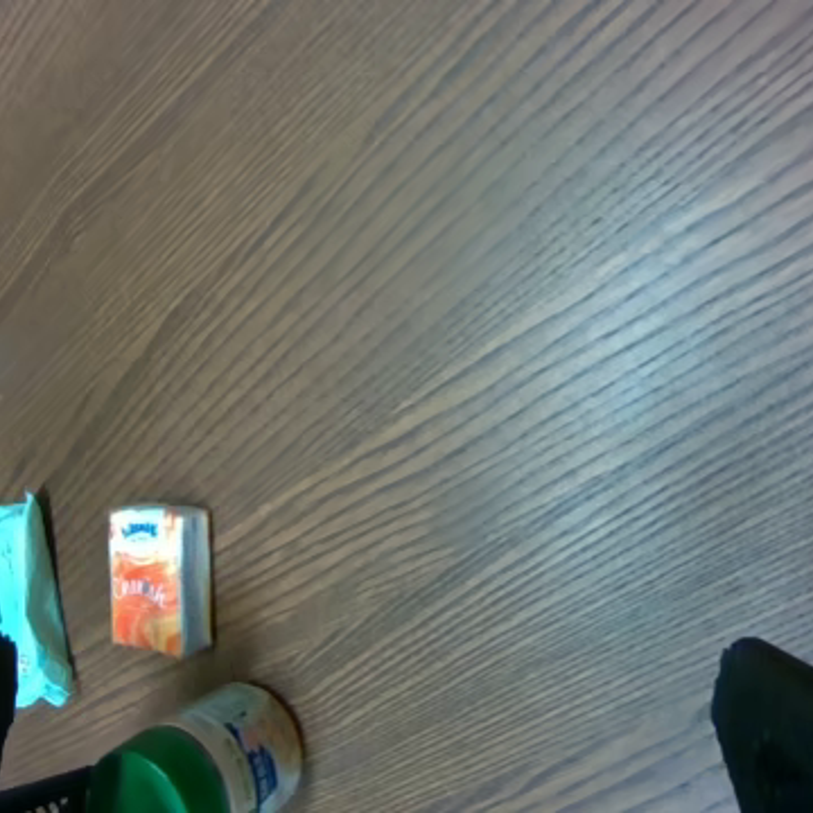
### How far should you strafe to line up with the orange packet? A rough figure will do.
11cm left

### Would the gripper still be short of the orange packet after advancing 10cm in the direction it points?
yes

